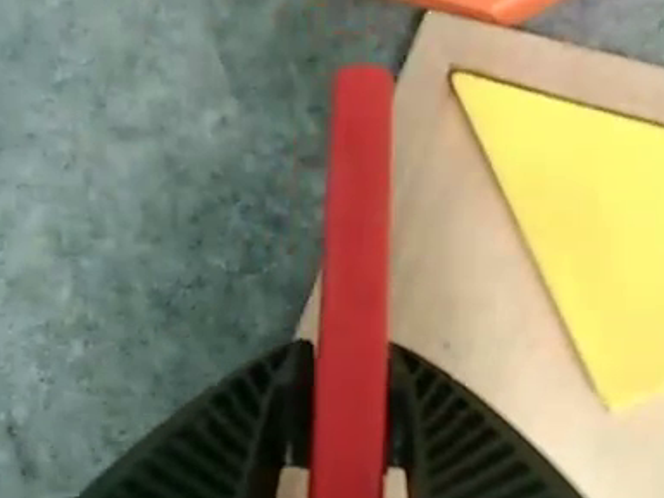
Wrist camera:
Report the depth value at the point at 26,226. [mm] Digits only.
196

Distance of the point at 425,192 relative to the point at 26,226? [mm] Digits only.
103

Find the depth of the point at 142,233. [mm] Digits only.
183

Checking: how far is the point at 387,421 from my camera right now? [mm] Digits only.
113

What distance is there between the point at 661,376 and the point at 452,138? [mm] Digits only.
58

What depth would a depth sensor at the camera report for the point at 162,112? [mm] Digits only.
186

